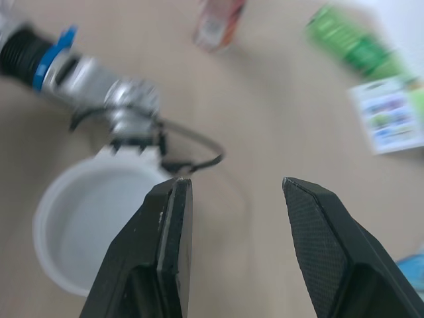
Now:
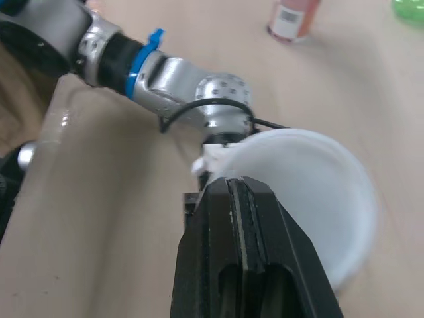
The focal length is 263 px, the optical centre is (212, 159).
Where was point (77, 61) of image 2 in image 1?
out of view
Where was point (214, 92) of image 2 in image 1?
[122, 97]
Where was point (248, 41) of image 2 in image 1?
[174, 44]
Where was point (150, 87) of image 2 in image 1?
[58, 87]
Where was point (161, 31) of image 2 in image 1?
[75, 30]
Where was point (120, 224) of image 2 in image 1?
[25, 219]
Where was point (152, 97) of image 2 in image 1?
[61, 97]
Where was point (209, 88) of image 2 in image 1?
[118, 92]
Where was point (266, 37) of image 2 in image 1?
[191, 43]
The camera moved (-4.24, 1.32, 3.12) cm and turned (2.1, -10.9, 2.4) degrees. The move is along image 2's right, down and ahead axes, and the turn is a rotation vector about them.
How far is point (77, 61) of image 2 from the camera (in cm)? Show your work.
In image 1: out of view, so can't triangulate
Depth by eye: about 24.3 cm
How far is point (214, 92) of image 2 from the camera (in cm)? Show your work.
In image 1: (122, 97)
Lens distortion: small
Corrected for the turn = (122, 97) rotated by (-2.1, 10.9, -2.4) degrees = (173, 112)
Disparity in x = 173 - 214 = -41 px
Pixels from centre = 173 - 212 = -39 px
Depth = (focal length * move right - pixels from centre * move ahead) / disparity = (263 * (-4.24) - (-39) * 3.12) / (-41) = (-1115.12 - (-121.68)) / (-41) = -993.44 / (-41) = 24.2 cm
